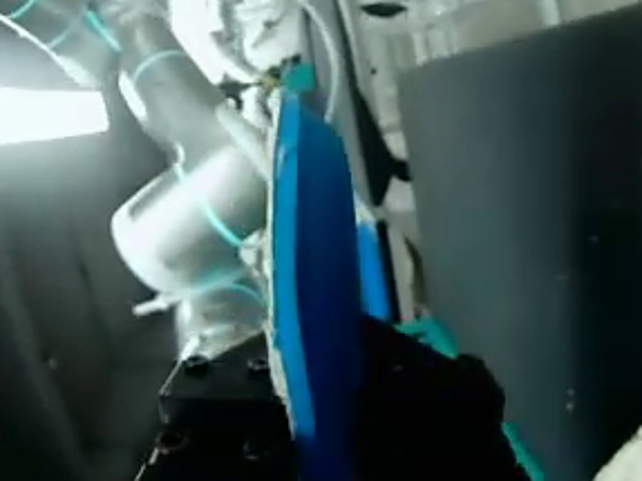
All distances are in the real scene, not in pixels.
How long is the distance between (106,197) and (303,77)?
3486 millimetres

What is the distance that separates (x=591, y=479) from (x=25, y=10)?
28.39 inches

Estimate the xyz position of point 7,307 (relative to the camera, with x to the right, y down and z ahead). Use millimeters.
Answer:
(-2127, 558, 2716)

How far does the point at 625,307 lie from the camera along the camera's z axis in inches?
8.96

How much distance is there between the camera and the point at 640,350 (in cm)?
21.6

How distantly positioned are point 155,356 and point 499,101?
5427mm

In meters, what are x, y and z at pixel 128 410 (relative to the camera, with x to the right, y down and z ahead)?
(-1.853, 1.728, 4.163)

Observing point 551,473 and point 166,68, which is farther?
point 166,68

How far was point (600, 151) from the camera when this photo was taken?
22.2cm

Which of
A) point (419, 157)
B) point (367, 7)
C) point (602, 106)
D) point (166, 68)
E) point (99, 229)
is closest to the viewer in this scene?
point (602, 106)

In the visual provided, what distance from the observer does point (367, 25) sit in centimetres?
119.4

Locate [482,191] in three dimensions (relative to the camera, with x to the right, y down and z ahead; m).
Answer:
(0.152, -0.043, 0.427)

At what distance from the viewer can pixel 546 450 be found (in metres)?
0.366

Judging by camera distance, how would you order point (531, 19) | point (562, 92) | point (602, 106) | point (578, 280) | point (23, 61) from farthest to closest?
point (23, 61) → point (531, 19) → point (578, 280) → point (562, 92) → point (602, 106)

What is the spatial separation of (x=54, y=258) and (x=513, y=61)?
441.7 centimetres

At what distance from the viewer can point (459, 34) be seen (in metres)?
2.066

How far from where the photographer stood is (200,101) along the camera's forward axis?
452mm

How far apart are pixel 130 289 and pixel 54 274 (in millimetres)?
1678

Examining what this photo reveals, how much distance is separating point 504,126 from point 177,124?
30.4 cm

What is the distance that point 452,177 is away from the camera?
510 mm

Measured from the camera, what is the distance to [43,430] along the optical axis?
2.898 metres

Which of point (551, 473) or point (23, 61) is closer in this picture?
point (551, 473)

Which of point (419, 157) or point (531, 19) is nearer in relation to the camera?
point (419, 157)
